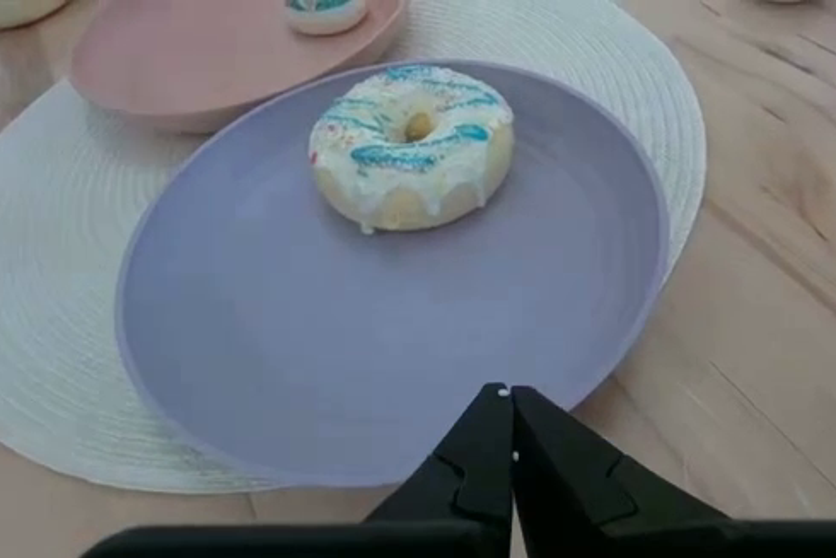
**Question:** need width of the white donut @ (406,188)
Options: 0.044 m | 0.014 m | 0.078 m | 0.025 m
**Answer:** 0.078 m

**Question:** depth of the purple plate
Options: 0.197 m | 0.352 m | 0.111 m
**Answer:** 0.197 m

